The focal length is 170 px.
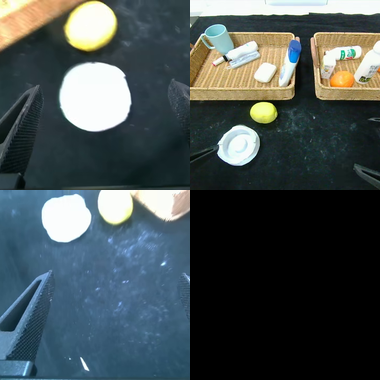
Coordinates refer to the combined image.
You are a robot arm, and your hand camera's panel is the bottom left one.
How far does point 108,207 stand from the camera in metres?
0.33

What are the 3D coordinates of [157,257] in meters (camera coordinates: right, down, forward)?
(0.114, -0.049, 0.307)

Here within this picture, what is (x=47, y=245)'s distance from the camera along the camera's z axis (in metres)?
0.38

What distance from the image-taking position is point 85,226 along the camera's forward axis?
380 mm

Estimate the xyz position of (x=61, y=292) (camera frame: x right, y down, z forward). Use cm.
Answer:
(-6.3, 1.4, 32.4)

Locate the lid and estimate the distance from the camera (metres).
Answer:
(65, 218), 0.399 metres

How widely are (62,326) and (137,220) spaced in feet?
0.85

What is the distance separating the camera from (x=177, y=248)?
0.31 m

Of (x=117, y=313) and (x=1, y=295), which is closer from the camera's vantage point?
(x=117, y=313)

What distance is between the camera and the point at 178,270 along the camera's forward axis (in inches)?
11.31

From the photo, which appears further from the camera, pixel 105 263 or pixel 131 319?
pixel 105 263

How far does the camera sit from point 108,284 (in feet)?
1.01

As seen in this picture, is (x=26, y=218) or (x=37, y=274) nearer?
(x=37, y=274)

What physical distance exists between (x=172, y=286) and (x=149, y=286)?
3.6cm

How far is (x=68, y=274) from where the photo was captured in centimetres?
33.7

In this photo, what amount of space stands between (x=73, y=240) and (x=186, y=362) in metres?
0.30

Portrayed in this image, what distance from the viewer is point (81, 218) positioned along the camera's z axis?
391mm

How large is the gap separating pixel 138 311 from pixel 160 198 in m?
0.21
